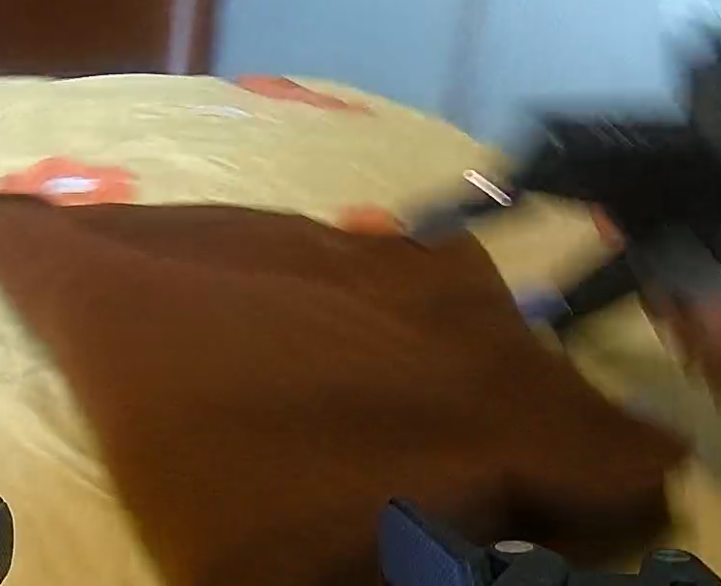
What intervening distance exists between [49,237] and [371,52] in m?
1.06

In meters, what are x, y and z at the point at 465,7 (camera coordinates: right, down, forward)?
(0.184, -0.452, 1.090)

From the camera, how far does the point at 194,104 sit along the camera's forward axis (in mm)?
691

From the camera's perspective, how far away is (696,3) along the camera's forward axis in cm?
81.1

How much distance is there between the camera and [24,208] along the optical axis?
34.0cm

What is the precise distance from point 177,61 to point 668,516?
281.2 centimetres

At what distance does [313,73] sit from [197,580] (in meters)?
1.34

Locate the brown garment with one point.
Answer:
(305, 388)

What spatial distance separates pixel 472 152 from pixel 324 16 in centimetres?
76.9

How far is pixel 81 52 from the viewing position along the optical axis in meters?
2.46

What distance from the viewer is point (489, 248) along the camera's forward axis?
480 mm

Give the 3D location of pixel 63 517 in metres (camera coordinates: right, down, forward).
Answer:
(-0.089, 0.069, 0.200)

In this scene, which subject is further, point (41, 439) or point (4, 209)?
point (4, 209)

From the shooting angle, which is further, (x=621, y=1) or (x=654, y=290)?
(x=621, y=1)

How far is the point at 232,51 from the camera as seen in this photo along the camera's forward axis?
1.61 metres

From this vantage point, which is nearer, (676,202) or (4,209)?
(676,202)

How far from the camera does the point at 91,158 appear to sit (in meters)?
0.49

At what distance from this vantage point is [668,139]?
0.27 m
